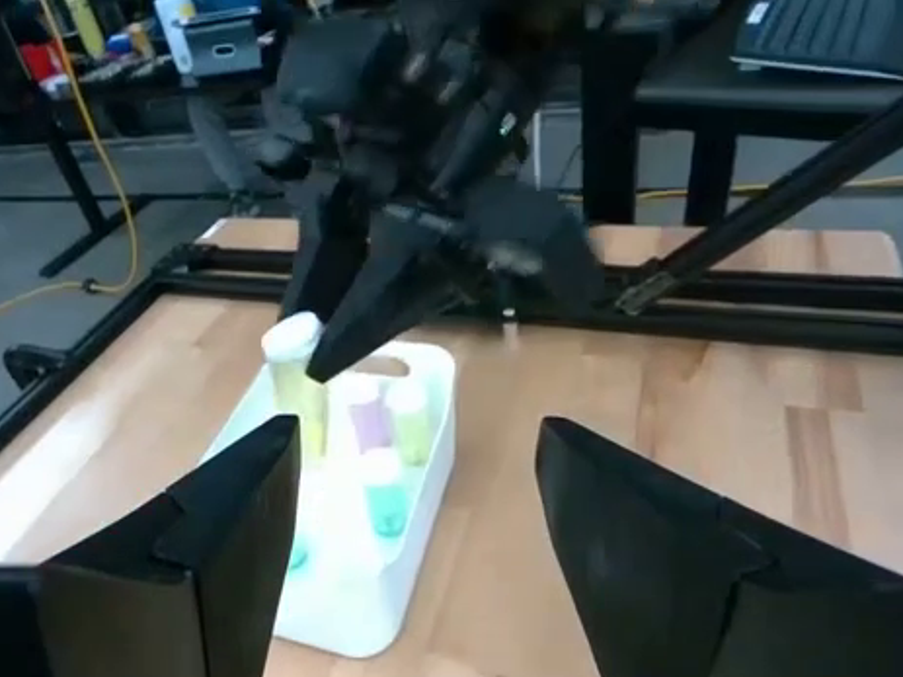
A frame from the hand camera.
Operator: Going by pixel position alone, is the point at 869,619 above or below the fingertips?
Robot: Below.
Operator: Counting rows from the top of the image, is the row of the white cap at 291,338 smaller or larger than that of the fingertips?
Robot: Smaller.
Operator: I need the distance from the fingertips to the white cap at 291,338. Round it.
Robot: 18 cm.
